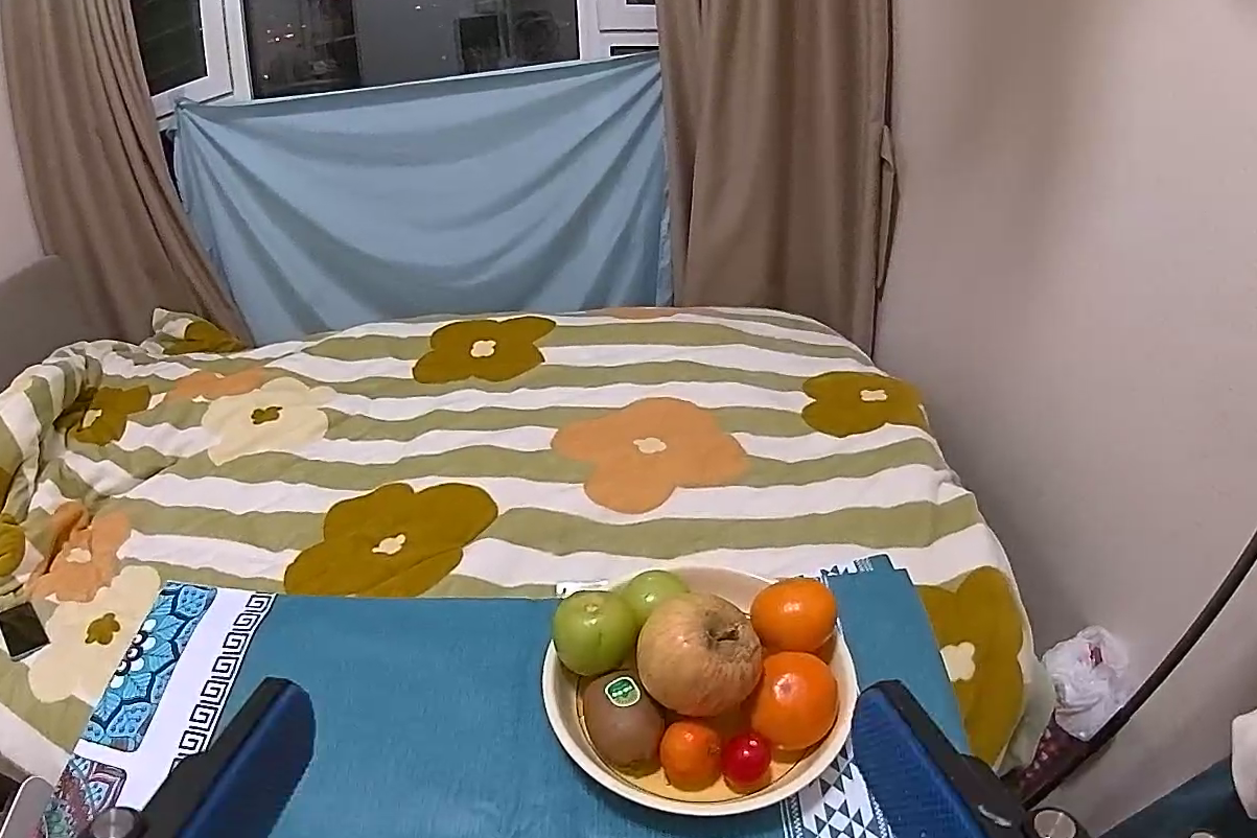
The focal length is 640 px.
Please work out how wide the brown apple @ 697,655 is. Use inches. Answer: roughly 2.9in
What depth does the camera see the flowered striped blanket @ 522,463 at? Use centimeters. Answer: The camera is 94.9cm from the flowered striped blanket @ 522,463.
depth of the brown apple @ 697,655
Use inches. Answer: 13.1in from the camera.
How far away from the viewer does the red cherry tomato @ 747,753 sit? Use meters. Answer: Roughly 0.340m from the viewpoint.
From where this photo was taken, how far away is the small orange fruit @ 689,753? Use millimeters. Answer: Looks like 342mm.
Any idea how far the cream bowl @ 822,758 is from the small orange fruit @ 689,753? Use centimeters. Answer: It comes to 7.9cm.
